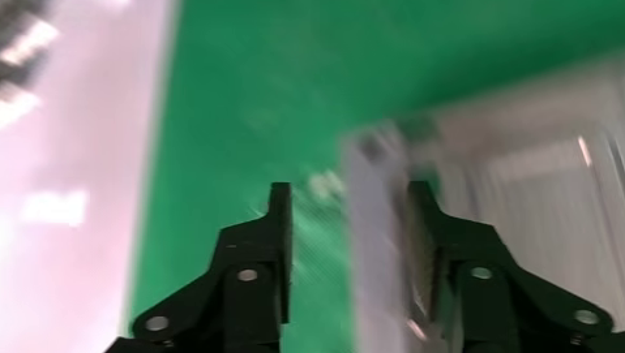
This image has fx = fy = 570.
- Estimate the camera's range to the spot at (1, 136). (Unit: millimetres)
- 605mm.
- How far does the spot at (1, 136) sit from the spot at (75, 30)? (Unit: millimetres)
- 138mm.
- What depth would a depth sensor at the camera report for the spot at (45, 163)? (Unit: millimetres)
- 552mm.
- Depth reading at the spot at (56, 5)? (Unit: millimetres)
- 655mm.
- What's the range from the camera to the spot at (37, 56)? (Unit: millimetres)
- 633mm.
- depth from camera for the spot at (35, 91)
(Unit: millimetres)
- 607mm.
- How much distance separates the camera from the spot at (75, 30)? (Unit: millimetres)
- 615mm.
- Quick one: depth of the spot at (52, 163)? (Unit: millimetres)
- 546mm.
